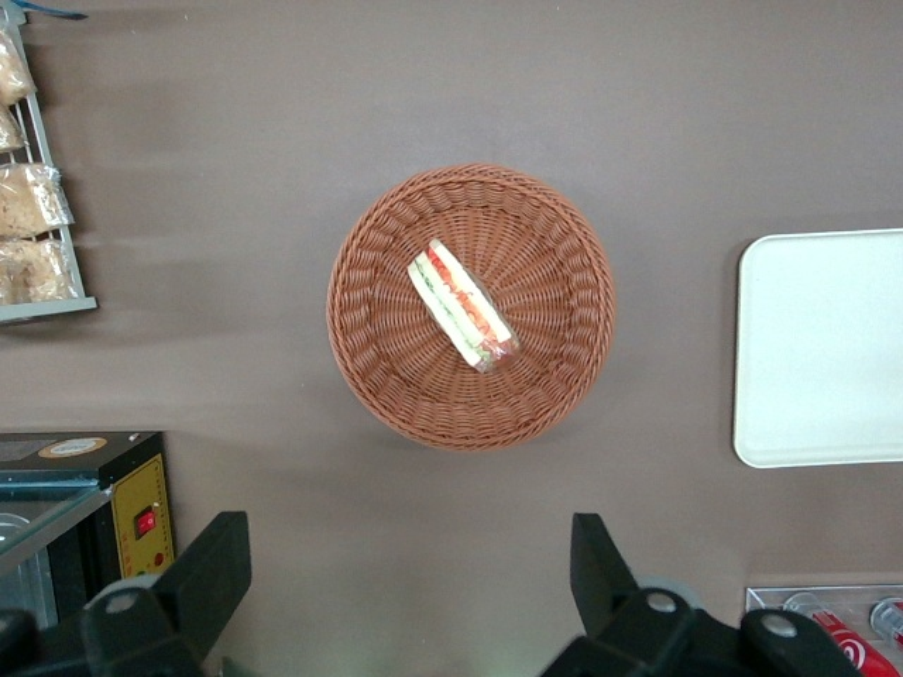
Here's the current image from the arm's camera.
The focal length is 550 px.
1. Is this statement true or false: the basket at x=381, y=381 is smaller than the sandwich in real life?
False
2. Which of the sandwich or the basket at x=381, y=381 would a compact lightbox less easily hold for photographing?
The basket
